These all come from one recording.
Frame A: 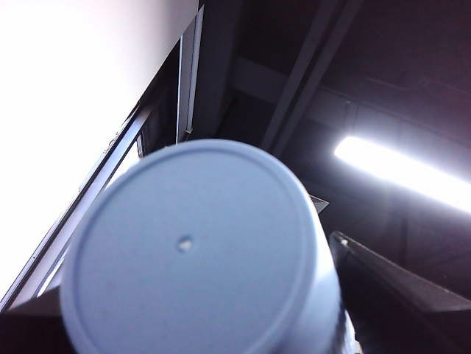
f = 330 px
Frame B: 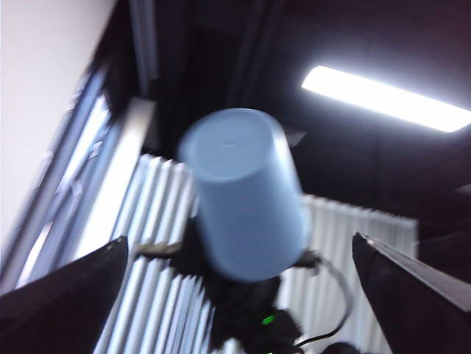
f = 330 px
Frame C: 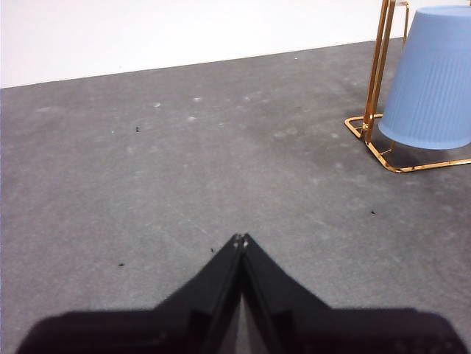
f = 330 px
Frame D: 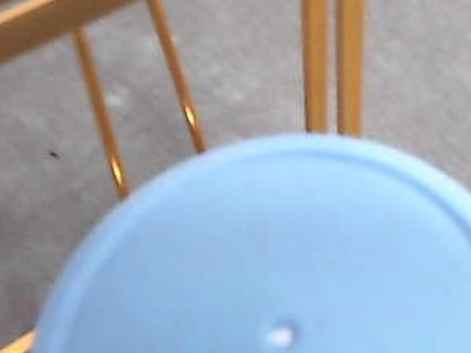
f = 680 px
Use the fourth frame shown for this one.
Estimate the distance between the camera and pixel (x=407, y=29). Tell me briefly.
Somewhere near 34.0 centimetres.
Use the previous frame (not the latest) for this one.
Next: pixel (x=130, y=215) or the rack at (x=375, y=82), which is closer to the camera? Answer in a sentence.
Pixel (x=130, y=215) is closest.
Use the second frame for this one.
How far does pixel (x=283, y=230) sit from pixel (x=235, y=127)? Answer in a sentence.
That's roughly 7.9 centimetres.
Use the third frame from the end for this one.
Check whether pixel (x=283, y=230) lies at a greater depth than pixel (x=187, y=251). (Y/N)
N
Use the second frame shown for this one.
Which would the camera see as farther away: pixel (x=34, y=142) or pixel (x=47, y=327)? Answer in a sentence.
Pixel (x=34, y=142) is deeper.
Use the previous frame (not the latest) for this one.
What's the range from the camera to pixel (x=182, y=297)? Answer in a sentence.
It's about 8.4 centimetres away.
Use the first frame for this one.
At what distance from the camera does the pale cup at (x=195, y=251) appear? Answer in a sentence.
I'd estimate 8.0 centimetres.
